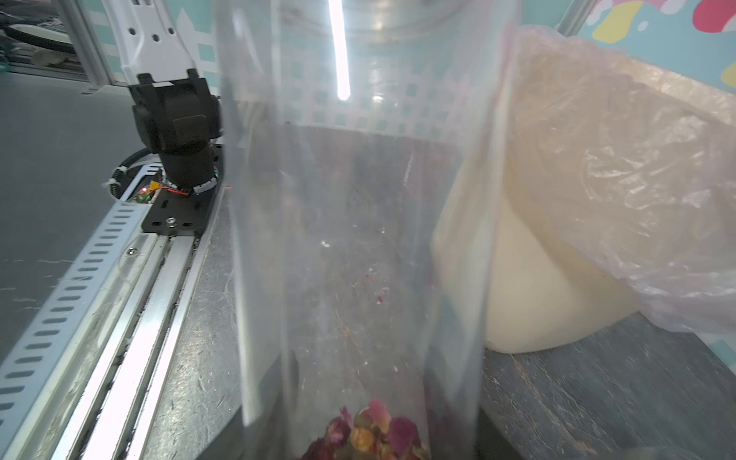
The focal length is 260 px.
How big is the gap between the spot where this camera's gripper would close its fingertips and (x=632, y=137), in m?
0.178

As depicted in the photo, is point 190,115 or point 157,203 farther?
point 157,203

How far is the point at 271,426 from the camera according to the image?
0.060 m

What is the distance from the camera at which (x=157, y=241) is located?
1.065 feet

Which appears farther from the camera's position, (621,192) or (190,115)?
(190,115)

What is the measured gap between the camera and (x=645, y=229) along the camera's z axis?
0.131 m

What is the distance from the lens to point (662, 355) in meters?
0.353

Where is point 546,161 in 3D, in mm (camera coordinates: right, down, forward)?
(117, -36, 164)

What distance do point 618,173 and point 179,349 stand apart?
14.35 inches

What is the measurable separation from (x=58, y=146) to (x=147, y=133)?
25.7 cm

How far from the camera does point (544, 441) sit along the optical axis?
256 mm

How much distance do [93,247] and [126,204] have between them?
0.072 m

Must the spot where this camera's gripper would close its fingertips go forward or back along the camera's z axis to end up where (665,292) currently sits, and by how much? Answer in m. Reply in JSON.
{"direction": "forward", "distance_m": 0.033}

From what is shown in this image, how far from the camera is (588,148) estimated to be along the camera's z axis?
0.489 ft

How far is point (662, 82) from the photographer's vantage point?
10.73 inches

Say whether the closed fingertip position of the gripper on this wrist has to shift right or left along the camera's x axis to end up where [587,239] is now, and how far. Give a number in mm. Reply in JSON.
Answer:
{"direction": "right", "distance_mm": 131}

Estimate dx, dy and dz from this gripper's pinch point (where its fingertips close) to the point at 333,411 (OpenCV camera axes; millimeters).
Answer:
(-28, 115, 148)

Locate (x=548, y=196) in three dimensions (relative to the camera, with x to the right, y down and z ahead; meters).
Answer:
(0.120, -0.016, 0.165)

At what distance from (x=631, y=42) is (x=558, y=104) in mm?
595

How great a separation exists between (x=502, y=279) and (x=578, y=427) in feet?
0.579

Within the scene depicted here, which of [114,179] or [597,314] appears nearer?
[597,314]

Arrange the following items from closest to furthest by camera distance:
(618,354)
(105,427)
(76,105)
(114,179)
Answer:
(105,427)
(618,354)
(114,179)
(76,105)

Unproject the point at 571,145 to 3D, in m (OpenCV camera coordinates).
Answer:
(0.126, -0.043, 0.155)

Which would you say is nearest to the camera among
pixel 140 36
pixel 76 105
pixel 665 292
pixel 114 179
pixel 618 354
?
pixel 665 292

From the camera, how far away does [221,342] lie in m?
0.263

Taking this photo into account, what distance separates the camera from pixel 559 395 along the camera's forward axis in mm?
290

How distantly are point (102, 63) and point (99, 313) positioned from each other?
1.788 feet
